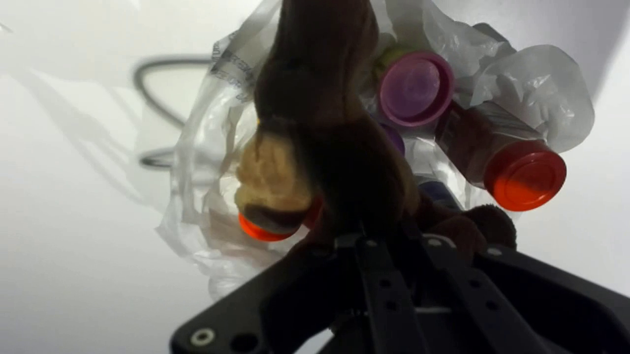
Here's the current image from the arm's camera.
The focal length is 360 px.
### If the purple cup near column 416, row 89 gets towed away from the middle of the image, which side goes last, right or left?
Left.

### If the white plastic bag near column 530, row 77 slid sideways at a constant speed, which way, right or left, would get it out of the photo sooner?
Right.

### Suppose a robot drags the purple cup a little to the left. Relative to the image, is that away from the centre or toward the centre?
Toward the centre.

